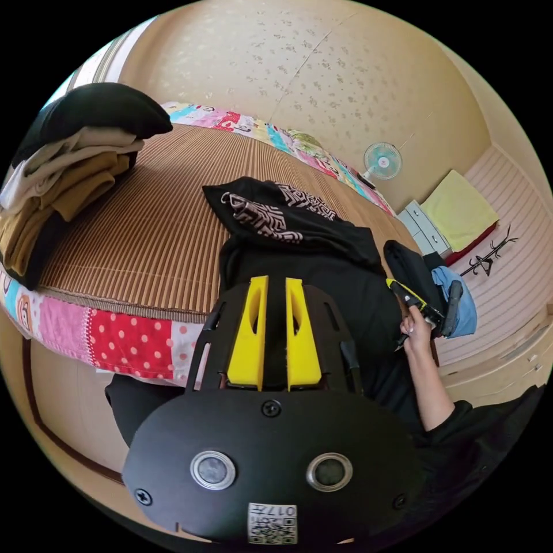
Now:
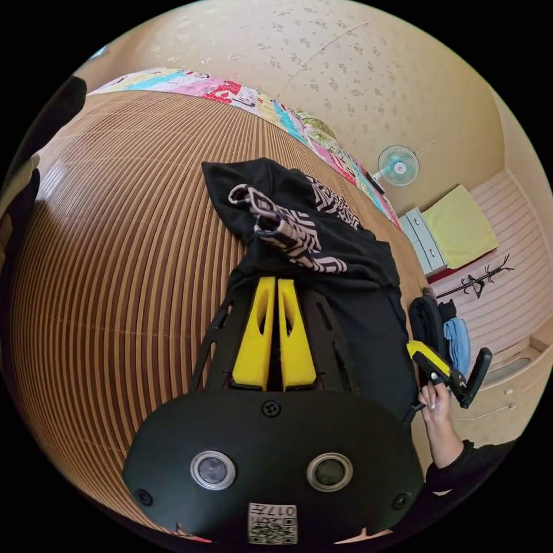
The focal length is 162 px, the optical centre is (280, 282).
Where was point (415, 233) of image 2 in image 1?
[415, 224]
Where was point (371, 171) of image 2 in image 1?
[361, 171]
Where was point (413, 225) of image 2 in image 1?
[413, 217]
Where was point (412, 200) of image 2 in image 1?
[408, 194]
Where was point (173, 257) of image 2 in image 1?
[207, 213]
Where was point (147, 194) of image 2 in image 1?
[191, 191]
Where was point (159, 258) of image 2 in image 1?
[201, 213]
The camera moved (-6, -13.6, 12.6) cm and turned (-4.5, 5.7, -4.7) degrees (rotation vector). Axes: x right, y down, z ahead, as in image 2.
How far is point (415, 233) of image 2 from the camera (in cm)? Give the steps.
Same point in image 1: (415, 224)
Lens distortion: too large to triangulate
Depth ≈ 166.6 cm
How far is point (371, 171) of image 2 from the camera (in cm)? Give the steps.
Same point in image 1: (361, 171)
Lens distortion: too large to triangulate
Depth ≈ 132.5 cm
